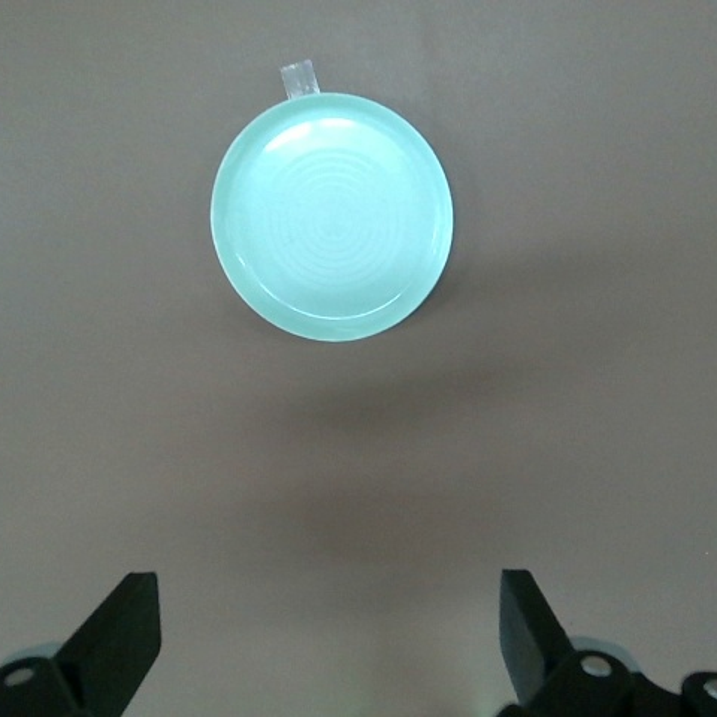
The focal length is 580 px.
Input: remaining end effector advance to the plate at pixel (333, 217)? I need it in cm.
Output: Something like 29.8 centimeters.
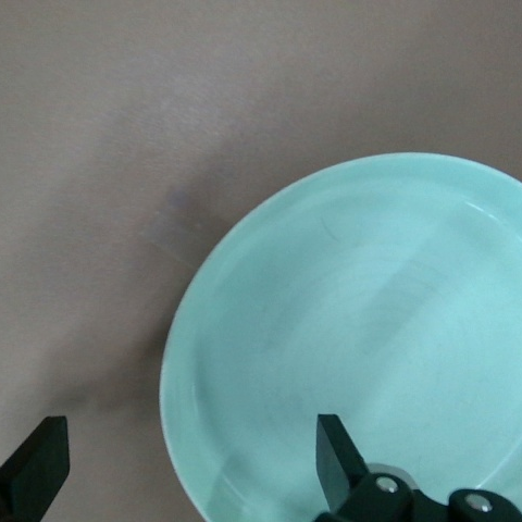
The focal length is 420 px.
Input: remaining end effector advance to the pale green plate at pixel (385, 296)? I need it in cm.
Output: Something like 1.2 centimeters.
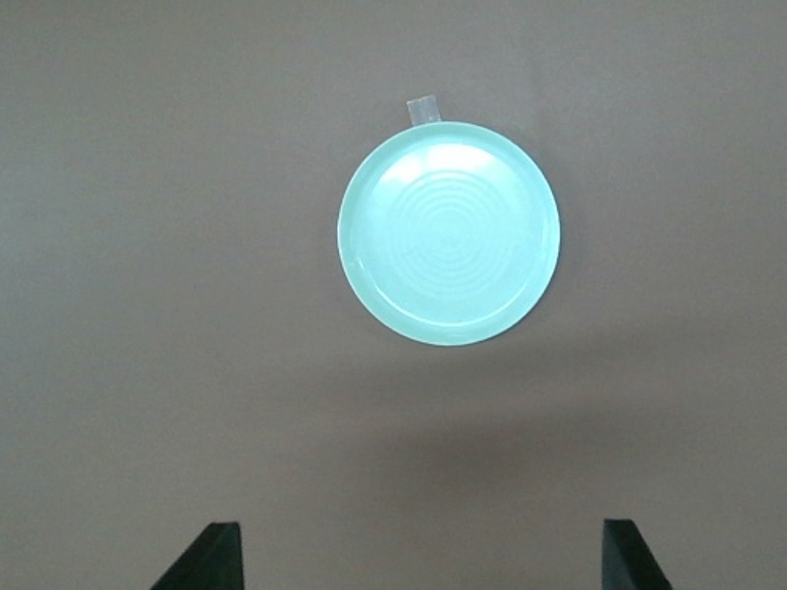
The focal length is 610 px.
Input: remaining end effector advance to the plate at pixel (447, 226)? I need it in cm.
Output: Something like 36.1 centimeters.
